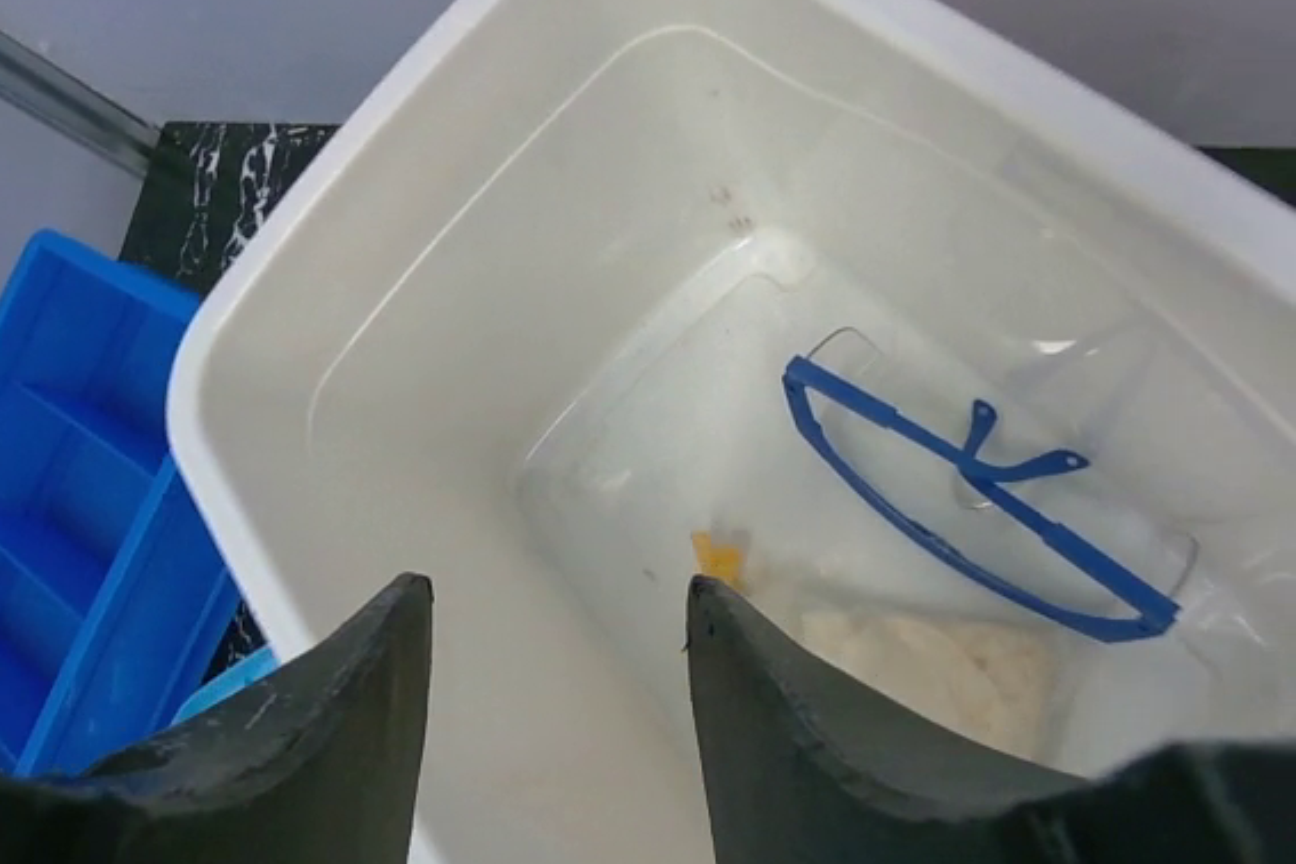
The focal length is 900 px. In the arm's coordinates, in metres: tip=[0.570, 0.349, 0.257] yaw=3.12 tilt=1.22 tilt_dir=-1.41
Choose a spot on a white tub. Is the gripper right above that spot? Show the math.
White tub: pixel (714, 142)
Spot straight below the gripper: (835, 695)
Gap right in the picture ≈ -0.010 m
Gap up in the picture ≈ 0.204 m
Picture right, in the arm's axes = (cos(yaw), sin(yaw)) = (cos(3.12), sin(3.12)) = (-1.000, 0.022)
Picture up, in the arm's axes = (-sin(yaw), cos(yaw)) = (-0.022, -1.000)
Move = gap right · picture right + gap up · picture up = -0.010 · (-1.000, 0.022) + 0.204 · (-0.022, -1.000) = (0.006, -0.204) m
Target = tip + move = (0.570, 0.349) + (0.006, -0.204) = (0.576, 0.145) m
Distance to move = √(0.006² + (-0.204)²) = 0.204 m
Lined up (within 0.02 m)? 0.204 ≥ 0.02, so no
